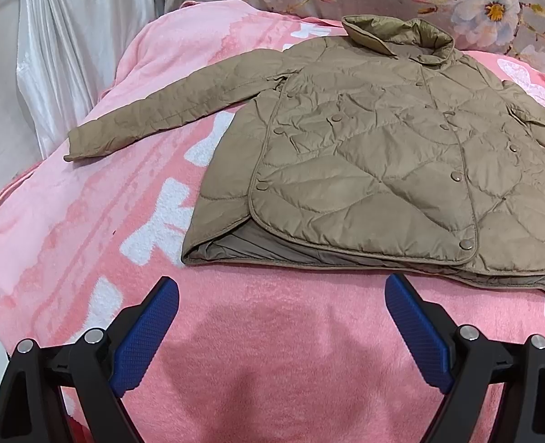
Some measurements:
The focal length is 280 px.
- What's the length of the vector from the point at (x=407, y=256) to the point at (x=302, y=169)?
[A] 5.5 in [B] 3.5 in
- [A] 5.5 in
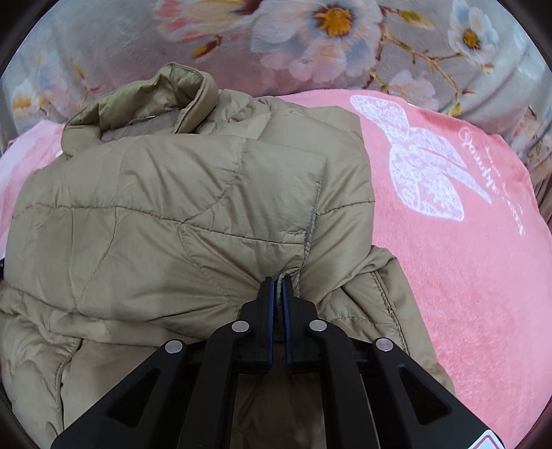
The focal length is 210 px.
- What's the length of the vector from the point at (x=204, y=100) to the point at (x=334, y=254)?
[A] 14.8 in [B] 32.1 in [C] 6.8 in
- [C] 6.8 in
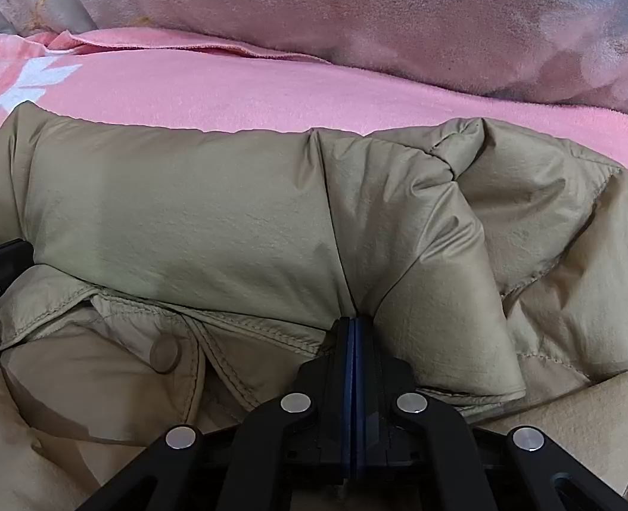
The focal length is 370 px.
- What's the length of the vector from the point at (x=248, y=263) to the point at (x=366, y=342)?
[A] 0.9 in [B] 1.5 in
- [B] 1.5 in
